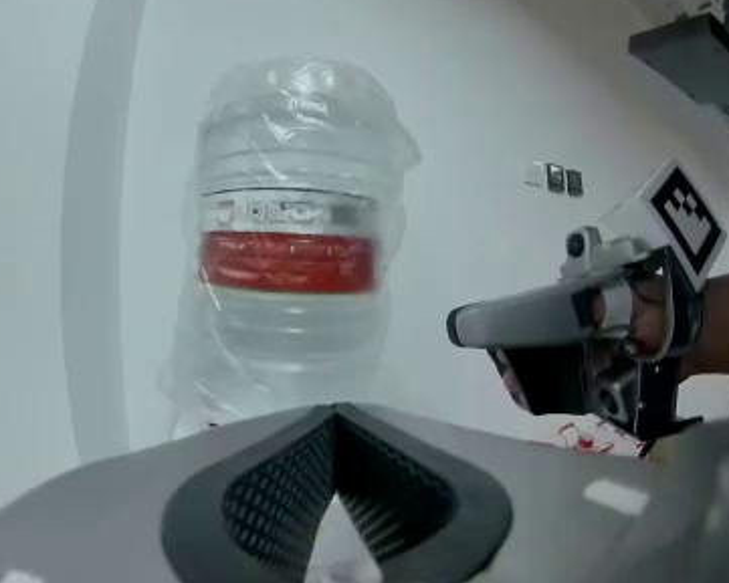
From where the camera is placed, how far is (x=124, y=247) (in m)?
0.568

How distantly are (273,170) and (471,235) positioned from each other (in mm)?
803

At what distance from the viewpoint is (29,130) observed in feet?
0.856

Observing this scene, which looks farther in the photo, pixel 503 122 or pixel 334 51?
pixel 503 122

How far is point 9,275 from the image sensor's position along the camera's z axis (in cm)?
27.5

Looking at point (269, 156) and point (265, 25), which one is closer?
point (269, 156)

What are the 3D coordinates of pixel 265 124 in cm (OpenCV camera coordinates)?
(-9.4, -17.5, 27.5)

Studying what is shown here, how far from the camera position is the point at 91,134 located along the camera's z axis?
1.234ft

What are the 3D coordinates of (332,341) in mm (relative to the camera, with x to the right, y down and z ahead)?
(-32, 53, 319)

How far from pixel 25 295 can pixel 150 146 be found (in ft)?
1.566

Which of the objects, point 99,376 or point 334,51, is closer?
point 99,376

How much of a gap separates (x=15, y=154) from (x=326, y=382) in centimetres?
61.9

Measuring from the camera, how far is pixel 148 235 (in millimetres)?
591

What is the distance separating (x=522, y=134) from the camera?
1.045 meters

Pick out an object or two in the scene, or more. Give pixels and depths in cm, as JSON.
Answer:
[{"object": "bottle", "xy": [295, 253], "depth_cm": 28.8}]

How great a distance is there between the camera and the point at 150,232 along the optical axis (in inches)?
23.32

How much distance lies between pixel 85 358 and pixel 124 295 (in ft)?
0.729

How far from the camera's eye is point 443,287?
929 millimetres
